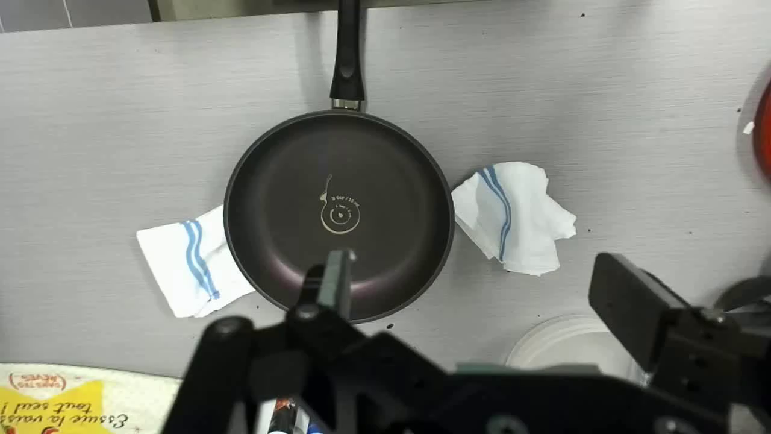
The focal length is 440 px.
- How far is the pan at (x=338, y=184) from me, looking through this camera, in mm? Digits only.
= 639
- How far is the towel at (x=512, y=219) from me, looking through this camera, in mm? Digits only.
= 655
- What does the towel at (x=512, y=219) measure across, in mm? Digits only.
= 124
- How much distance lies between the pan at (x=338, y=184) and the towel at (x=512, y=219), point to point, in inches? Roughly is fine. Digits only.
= 10
